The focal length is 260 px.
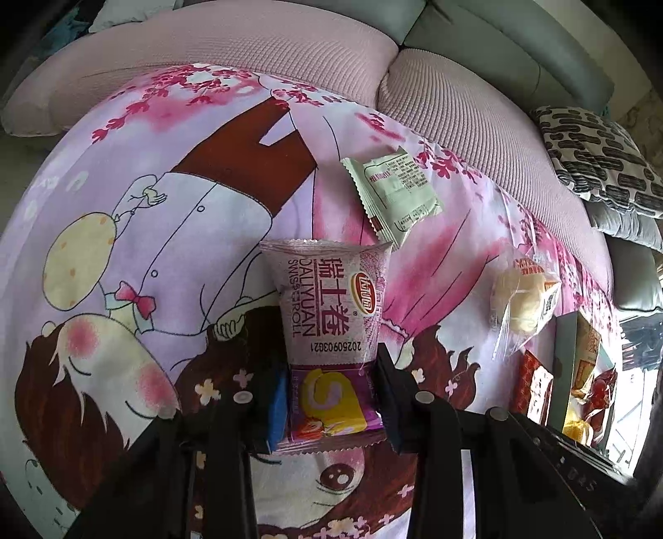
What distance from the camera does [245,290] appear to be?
0.121 m

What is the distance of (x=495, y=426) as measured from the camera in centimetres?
5.8

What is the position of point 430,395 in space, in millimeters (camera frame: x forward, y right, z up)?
(76, 34, -37)

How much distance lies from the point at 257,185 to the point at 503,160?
33.3 cm

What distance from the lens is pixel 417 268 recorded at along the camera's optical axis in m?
0.160

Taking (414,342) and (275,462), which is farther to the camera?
(414,342)

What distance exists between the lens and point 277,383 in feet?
0.279

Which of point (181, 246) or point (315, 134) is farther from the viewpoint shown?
point (315, 134)

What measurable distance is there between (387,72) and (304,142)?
14.01 inches

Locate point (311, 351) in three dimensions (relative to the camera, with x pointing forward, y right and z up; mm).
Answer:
(94, -7, -25)

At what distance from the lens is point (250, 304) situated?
12.1cm

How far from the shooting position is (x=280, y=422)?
0.249 feet

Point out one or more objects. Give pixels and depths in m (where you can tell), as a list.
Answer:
- purple Swiss roll packet (330, 332): 0.095 m
- bun (522, 303): 0.136 m
- pink-and-purple cartoon cloth (145, 249): 0.107 m
- black-and-white patterned pillow (601, 158)
- green packet (394, 195): 0.146 m

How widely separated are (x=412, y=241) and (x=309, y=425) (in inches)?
5.17

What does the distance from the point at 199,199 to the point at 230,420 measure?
0.376 ft

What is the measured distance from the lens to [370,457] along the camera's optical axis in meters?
0.117

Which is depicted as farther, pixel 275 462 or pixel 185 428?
pixel 275 462

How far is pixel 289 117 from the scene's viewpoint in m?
0.167
